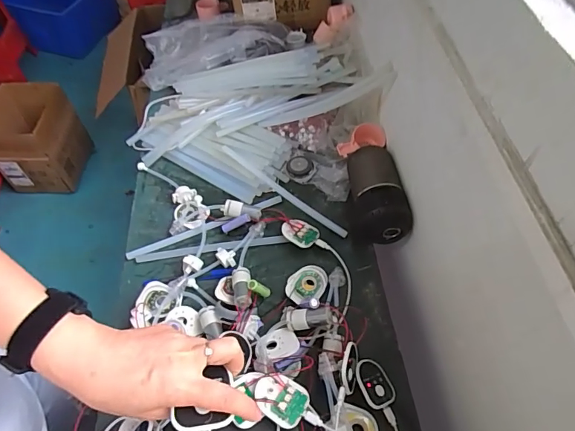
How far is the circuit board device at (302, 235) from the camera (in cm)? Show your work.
Opposite edges: (282, 223), (316, 242)
Actual span ≈ 6.1 cm
Apparent span = sqrt((316 - 282)^2 + (242 - 223)^2) = 39 px
Focal length ≈ 420 px
Depth = focal length * actual span / apparent span = 420 * 6.1 / 39 = 65.7 cm
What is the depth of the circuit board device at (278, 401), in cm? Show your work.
Opposite edges: (255, 384), (303, 415)
Actual span ≈ 6.2 cm
Apparent span = sqrt((303 - 255)^2 + (415 - 384)^2) = 57 px
Depth = focal length * actual span / apparent span = 420 * 6.2 / 57 = 45.7 cm
